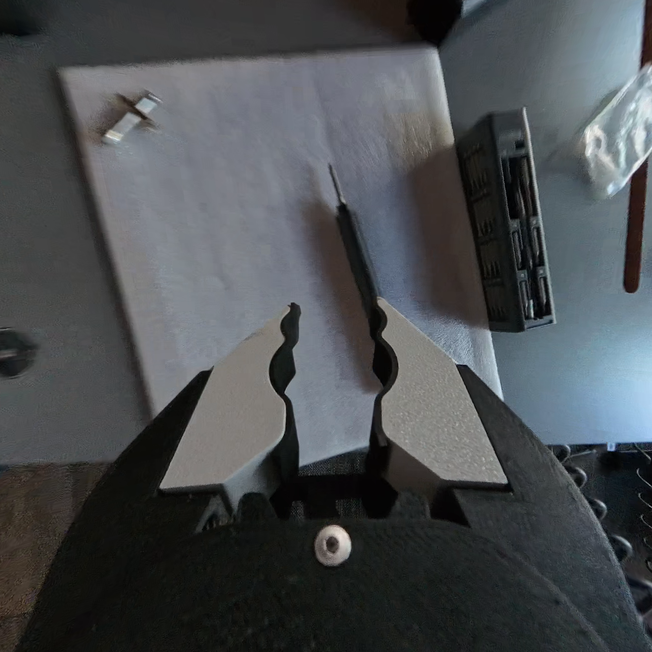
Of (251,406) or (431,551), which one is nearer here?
(431,551)

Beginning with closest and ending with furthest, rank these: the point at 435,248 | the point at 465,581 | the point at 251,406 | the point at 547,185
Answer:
1. the point at 465,581
2. the point at 251,406
3. the point at 435,248
4. the point at 547,185

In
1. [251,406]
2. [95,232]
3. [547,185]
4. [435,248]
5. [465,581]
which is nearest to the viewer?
[465,581]

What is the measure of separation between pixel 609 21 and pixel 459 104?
0.605 feet

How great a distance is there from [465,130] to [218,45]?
0.20m

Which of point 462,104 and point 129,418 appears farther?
point 462,104

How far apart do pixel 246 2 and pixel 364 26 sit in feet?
0.30

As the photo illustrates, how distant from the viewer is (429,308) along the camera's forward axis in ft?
0.85

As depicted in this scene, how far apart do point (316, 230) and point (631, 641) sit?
0.791 feet

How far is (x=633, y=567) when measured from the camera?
1149 millimetres

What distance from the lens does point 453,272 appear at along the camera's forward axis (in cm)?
26.2

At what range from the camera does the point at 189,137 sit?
0.753ft

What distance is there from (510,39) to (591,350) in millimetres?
294

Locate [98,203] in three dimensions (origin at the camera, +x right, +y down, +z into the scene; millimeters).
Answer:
(-157, -85, 221)

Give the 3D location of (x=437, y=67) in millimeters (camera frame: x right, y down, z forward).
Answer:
(94, -216, 258)

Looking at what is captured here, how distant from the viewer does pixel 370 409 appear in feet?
0.83

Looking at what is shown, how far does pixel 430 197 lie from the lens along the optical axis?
0.26 m

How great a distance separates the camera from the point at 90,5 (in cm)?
22.1

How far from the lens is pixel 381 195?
252 mm

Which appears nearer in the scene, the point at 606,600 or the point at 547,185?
the point at 606,600

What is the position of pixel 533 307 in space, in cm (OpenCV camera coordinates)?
(16.6, -1.5, 23.8)

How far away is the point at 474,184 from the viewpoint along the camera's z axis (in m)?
0.25

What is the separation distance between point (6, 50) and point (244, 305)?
0.731 ft
